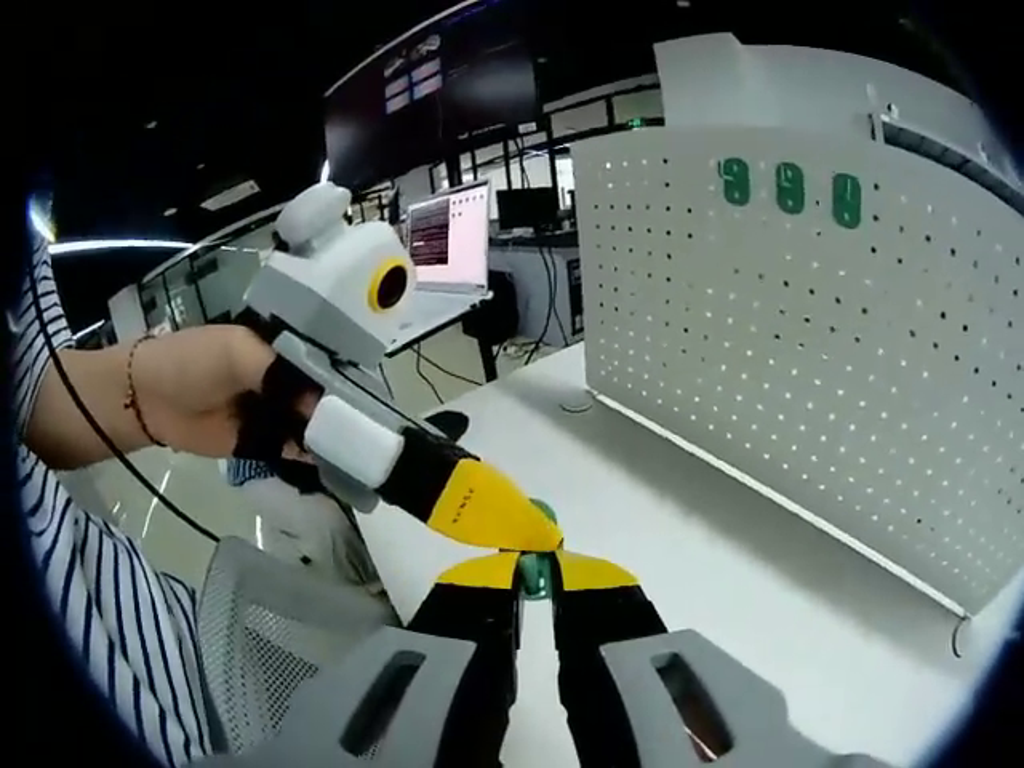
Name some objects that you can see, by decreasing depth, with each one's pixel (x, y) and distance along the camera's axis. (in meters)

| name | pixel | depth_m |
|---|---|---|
| black monitor | [535, 208] | 2.572 |
| laptop | [448, 231] | 0.682 |
| black computer mouse | [453, 424] | 0.475 |

